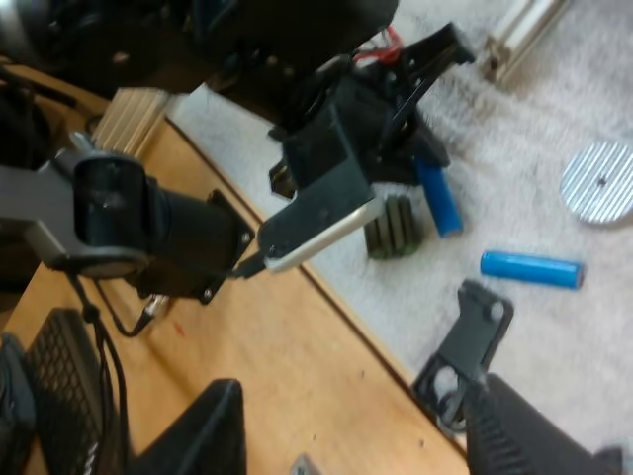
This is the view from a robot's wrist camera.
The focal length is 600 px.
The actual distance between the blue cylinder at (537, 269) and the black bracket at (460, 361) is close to 8.3 cm.
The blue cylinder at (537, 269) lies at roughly 40.0 cm from the camera.
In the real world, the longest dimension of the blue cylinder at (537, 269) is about 6.6 cm.
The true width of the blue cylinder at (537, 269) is 1.7 cm.
